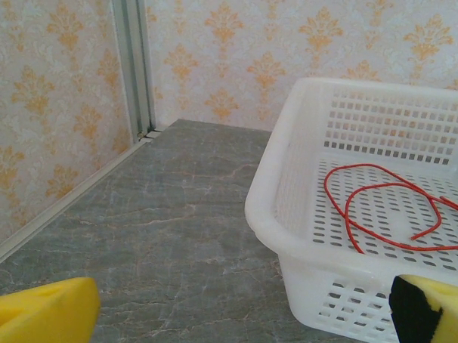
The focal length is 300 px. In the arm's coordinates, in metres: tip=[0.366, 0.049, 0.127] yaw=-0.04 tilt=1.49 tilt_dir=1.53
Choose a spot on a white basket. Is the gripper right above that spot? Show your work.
White basket: at (420, 132)
Going straight down, the gripper lands: below the picture
Gap right in the picture ≈ 0.238 m
Gap up in the picture ≈ 0.310 m
Picture right, in the arm's axes = (cos(yaw), sin(yaw)) = (cos(-0.04), sin(-0.04)) = (0.999, -0.040)
Picture up, in the arm's axes = (-sin(yaw), cos(yaw)) = (0.040, 0.999)
Move = gap right × picture right + gap up × picture up = 0.238 × (0.999, -0.040) + 0.310 × (0.040, 0.999) = (0.250, 0.300) m
Target = tip + move = (0.366, 0.049) + (0.250, 0.300) = (0.616, 0.349) m
Length of the move = √(0.250² + 0.300²) = 0.391 m
Lined up (within 0.02 m)? 0.391 ≥ 0.02, so no
